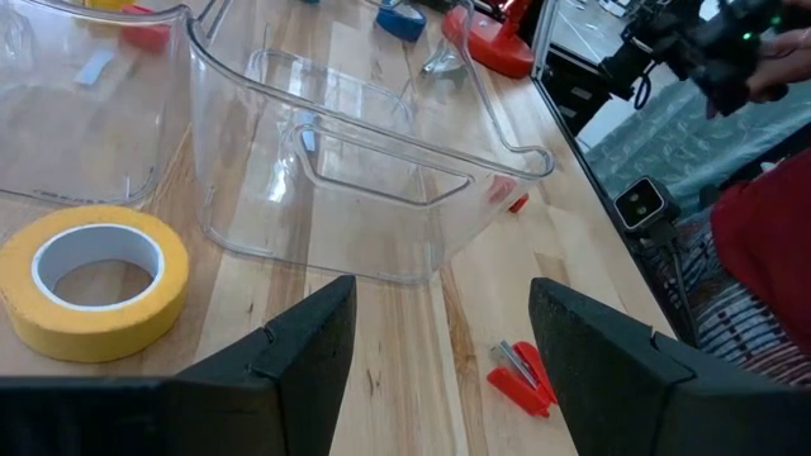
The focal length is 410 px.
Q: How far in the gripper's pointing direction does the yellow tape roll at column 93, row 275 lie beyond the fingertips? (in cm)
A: approximately 7.1 centimeters
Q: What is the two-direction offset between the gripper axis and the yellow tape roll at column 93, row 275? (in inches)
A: 6.1 inches left, 1.1 inches down
